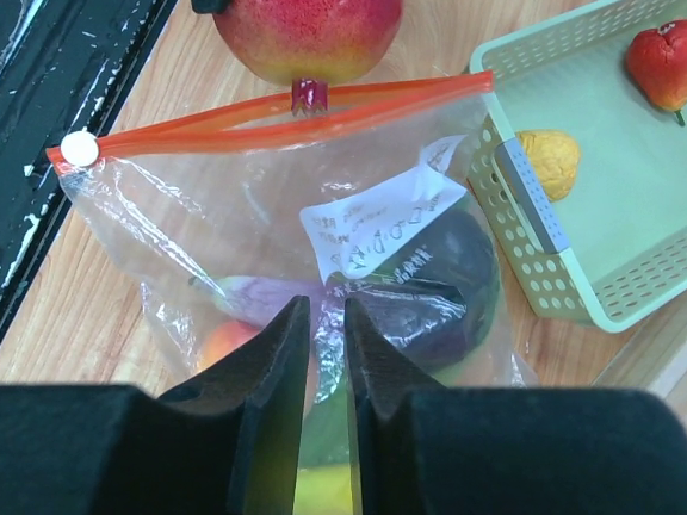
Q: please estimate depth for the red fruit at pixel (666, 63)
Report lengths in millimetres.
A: I'd estimate 392 millimetres.
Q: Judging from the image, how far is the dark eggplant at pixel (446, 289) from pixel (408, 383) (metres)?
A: About 0.194 metres apart.
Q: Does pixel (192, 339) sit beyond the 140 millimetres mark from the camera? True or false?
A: true
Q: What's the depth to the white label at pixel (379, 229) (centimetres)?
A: About 26.4 centimetres from the camera.
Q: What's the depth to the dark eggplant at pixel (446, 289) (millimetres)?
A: Depth: 269 millimetres.
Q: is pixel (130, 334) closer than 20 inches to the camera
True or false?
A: true
